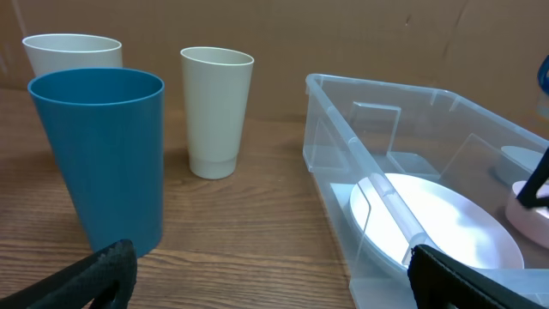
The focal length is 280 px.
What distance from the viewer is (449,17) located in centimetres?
52.2

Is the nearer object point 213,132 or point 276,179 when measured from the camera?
point 213,132

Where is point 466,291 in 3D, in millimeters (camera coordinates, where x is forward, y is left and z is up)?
(68, -47, -34)

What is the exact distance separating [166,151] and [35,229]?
197 mm

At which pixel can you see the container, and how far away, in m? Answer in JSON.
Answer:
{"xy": [386, 90], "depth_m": 0.477}

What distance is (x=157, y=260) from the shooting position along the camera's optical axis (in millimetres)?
273

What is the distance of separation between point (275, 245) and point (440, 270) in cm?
24.7

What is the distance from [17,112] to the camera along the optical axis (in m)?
0.487

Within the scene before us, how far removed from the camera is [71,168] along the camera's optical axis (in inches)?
8.03

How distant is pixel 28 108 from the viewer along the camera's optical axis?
504mm

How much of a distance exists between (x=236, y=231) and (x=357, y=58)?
42.3cm

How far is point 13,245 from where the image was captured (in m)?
0.265

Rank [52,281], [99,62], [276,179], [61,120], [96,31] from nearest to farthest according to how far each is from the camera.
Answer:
[52,281] → [61,120] → [99,62] → [276,179] → [96,31]

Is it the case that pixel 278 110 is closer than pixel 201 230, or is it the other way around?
pixel 201 230

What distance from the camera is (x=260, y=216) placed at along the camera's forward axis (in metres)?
0.348

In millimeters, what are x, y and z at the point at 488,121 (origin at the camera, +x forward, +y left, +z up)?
(407, -315, 50)

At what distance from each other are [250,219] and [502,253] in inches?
10.92

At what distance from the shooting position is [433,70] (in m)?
0.577
